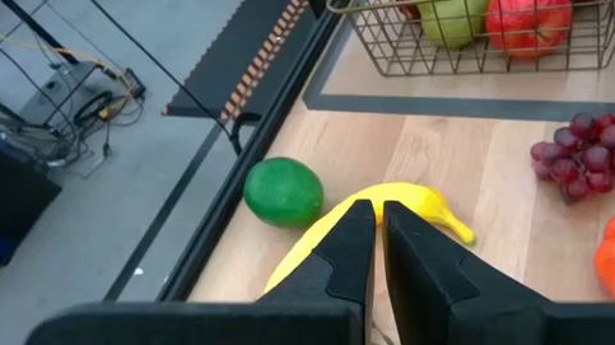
Prompt: The arm sets a ruler down so it separates the green pear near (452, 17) from the lime. Which side of the ruler is the lime on in the image, right or left?
Response: left

Prompt: If the robot was trying to centre the green pear, did its aim overshoot to the left?
Response: yes

Prompt: Listing them left to right as the camera sees them, which should I name first, the lime or the banana?
Response: the lime

Prompt: If each half of the frame held a separate inventory, which half's inventory, left or right, would be missing the banana?
Response: left

